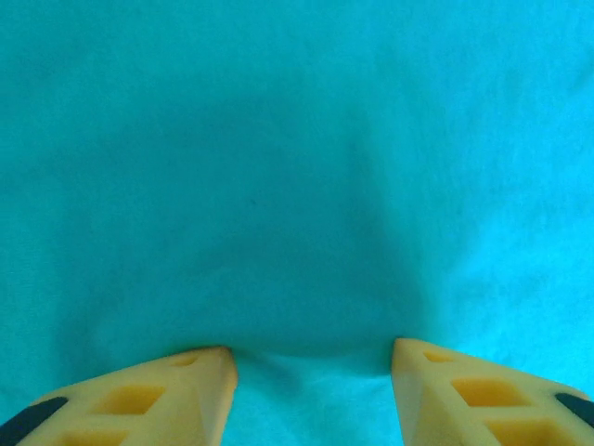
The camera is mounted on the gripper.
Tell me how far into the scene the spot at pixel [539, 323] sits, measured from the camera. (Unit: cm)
10.1 cm.
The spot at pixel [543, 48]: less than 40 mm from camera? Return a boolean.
False
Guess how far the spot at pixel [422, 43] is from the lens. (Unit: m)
0.076 m.
